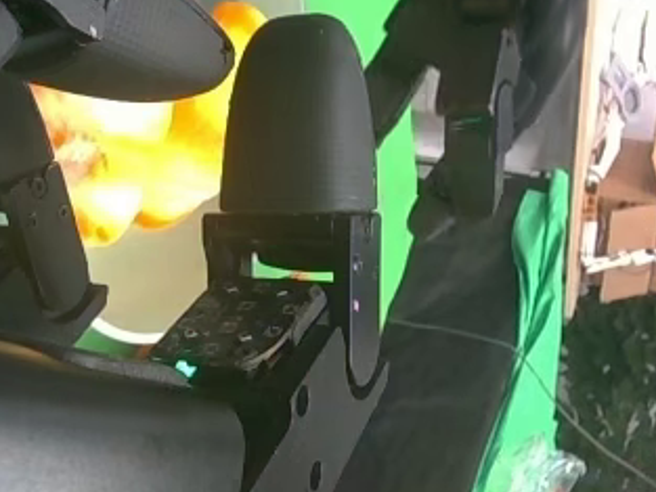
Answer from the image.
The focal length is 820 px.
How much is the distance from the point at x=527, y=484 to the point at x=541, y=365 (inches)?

Just about 9.2in.

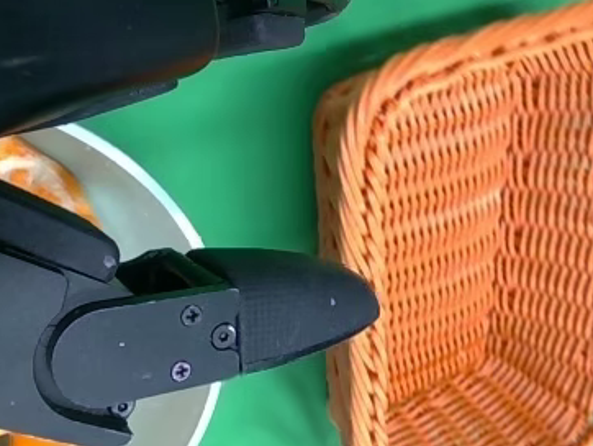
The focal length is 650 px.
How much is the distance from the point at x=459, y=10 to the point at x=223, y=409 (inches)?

Just about 9.8in.

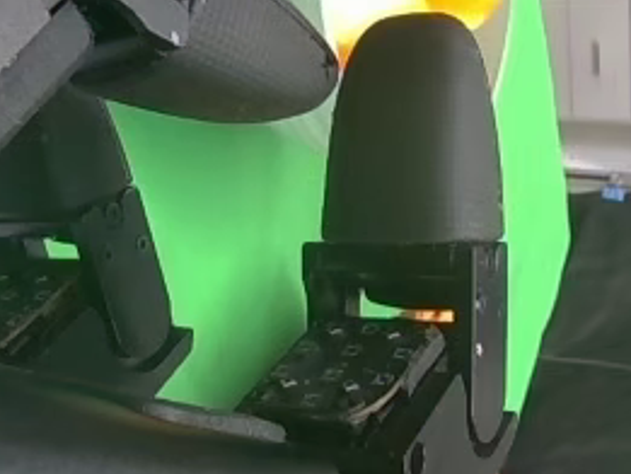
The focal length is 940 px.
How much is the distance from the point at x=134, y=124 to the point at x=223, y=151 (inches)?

Just about 2.5in.

